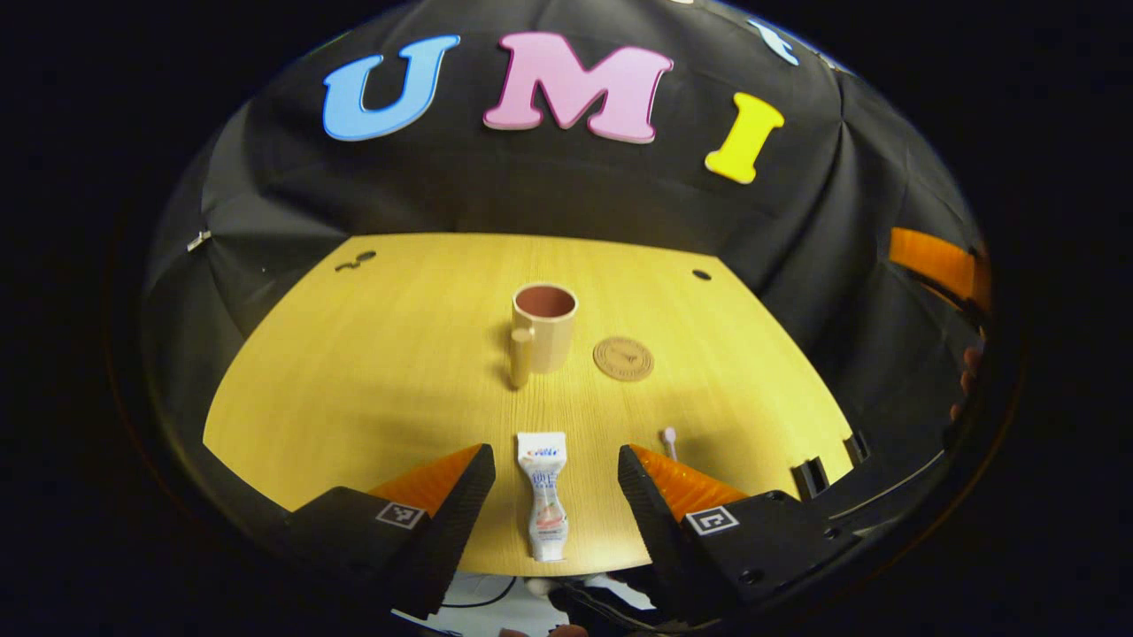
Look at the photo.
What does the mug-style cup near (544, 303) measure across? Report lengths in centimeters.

6.8 centimeters

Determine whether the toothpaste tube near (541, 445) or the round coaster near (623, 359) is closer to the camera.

The toothpaste tube

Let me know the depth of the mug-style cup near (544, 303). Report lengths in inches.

14.5 inches

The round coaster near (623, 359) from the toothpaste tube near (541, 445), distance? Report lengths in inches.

7.5 inches

